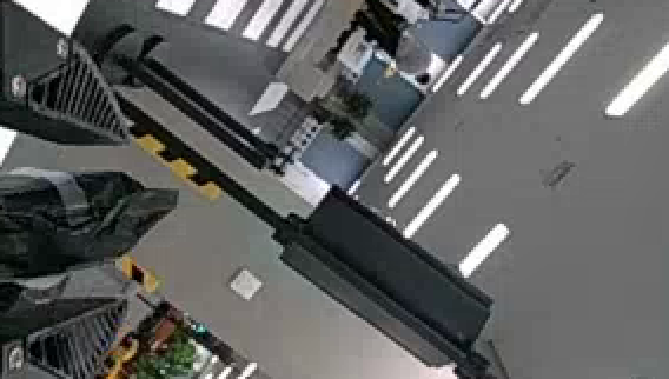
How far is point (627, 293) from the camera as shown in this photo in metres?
2.571

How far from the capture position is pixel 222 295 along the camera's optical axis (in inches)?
95.73

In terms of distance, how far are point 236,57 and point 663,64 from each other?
3.140 metres

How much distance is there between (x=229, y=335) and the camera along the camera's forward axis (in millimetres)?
2455

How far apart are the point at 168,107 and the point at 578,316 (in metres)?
2.401

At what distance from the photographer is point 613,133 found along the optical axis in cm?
382.4

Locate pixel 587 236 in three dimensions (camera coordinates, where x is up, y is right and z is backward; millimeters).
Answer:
(-292, 1531, -3212)

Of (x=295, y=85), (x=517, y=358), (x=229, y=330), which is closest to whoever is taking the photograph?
(x=229, y=330)

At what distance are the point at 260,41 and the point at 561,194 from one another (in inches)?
105.91

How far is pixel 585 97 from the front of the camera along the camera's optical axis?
472.7 cm

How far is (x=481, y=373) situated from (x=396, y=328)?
303mm

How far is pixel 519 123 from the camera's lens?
5.817 meters

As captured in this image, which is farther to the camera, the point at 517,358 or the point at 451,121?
the point at 451,121

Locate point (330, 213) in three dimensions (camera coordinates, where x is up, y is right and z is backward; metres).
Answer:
(-0.080, -0.016, -1.702)

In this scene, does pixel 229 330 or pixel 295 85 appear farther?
pixel 295 85

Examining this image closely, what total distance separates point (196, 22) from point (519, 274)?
2.661m

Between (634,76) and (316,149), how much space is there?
26.018ft

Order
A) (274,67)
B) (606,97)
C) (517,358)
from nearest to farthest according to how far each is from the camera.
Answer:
1. (517,358)
2. (606,97)
3. (274,67)

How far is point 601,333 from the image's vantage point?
99.40 inches

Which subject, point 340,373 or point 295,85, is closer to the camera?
point 340,373

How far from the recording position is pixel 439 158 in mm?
7891

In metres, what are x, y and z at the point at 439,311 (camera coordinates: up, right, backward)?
(-0.414, 0.348, -1.725)

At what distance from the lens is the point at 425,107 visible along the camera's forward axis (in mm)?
11405
